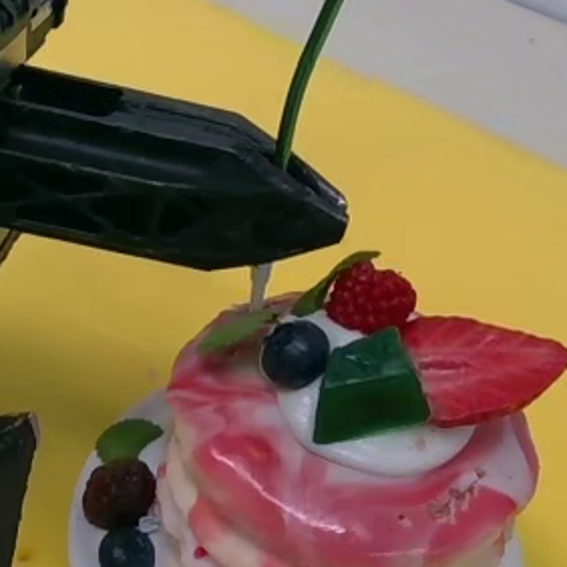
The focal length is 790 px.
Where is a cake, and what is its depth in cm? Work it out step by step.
Pixel: (348, 473)
Edges: (168, 399), (501, 557)
Size in pixels = sqrt((501 - 168)^2 + (557 - 399)^2) = 369 px
True size ≈ 8.1 cm
Depth = focal length * true size / size in pixels = 790 * 8.1 / 369 = 17.3 cm
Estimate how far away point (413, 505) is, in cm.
15.7
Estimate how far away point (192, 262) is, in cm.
16.7
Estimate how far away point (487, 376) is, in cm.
16.2
